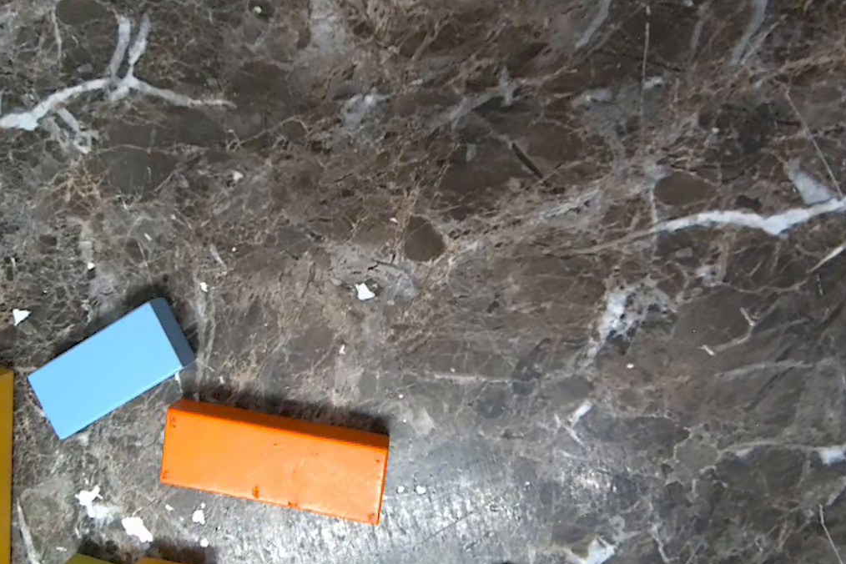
Operator: For my lab report, what is the width of the short light blue block at (135, 351)?
Robot: 28 mm
Operator: What's the end-to-end length of the short light blue block at (135, 351)?
Robot: 63 mm
Operator: what length is the orange block at (235, 452)
Robot: 87 mm
Operator: Please give distance of the short light blue block at (135, 351) from the orange block at (235, 452).
Robot: 54 mm
